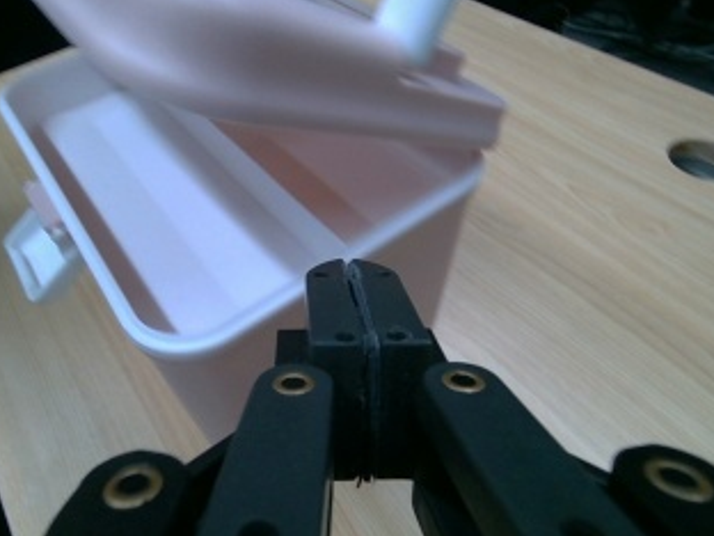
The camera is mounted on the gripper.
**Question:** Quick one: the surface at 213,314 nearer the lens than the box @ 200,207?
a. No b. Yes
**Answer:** b

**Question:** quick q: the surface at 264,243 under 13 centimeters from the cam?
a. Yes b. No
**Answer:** b

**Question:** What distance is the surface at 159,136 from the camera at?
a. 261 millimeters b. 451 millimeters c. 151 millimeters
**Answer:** a

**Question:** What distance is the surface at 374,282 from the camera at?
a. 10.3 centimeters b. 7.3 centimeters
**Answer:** a

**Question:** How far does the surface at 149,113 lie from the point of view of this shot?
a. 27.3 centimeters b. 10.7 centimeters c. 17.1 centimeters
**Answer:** a

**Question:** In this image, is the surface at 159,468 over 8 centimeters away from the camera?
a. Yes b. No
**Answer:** b

